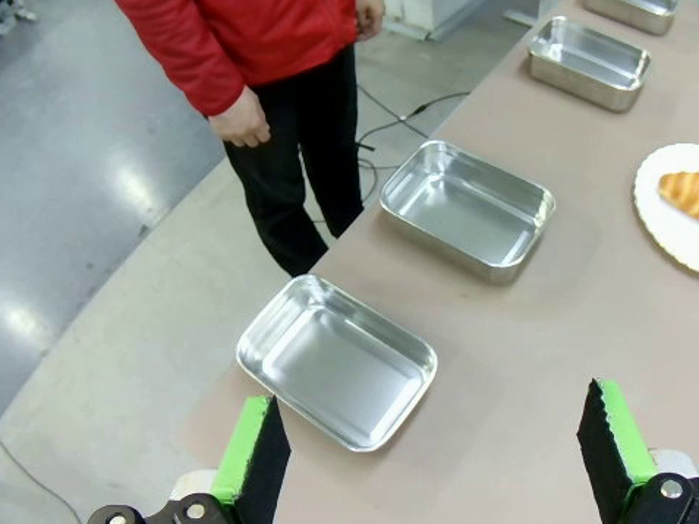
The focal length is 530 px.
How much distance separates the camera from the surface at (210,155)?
2.087 m
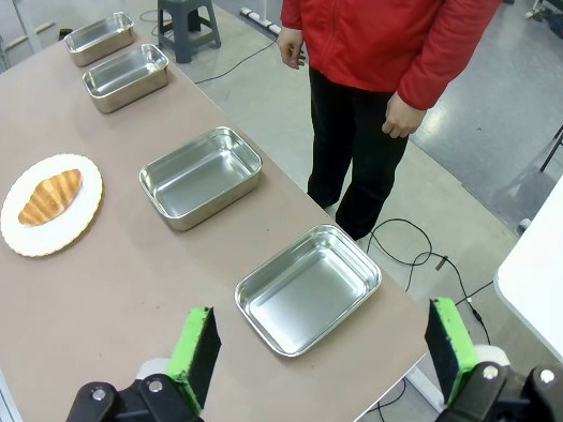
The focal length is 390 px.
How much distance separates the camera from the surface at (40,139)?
0.731 m
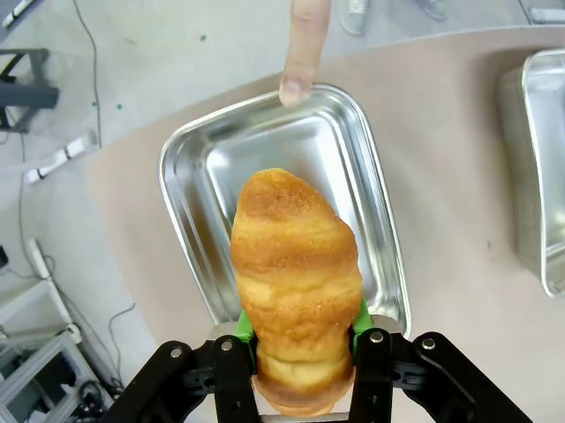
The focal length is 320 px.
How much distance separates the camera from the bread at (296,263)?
0.106 m
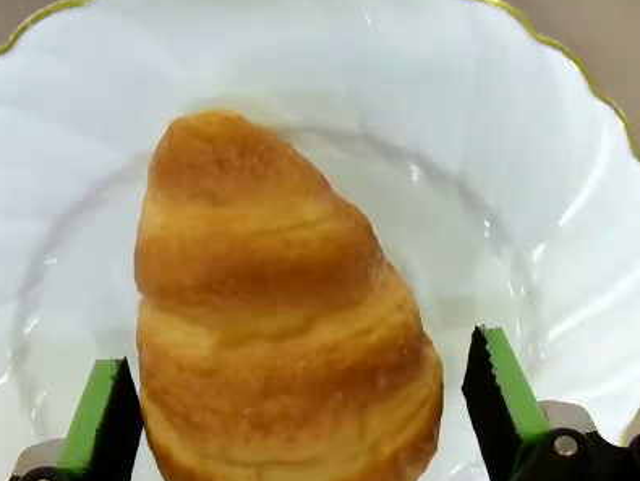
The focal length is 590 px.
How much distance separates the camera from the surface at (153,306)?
0.112 m
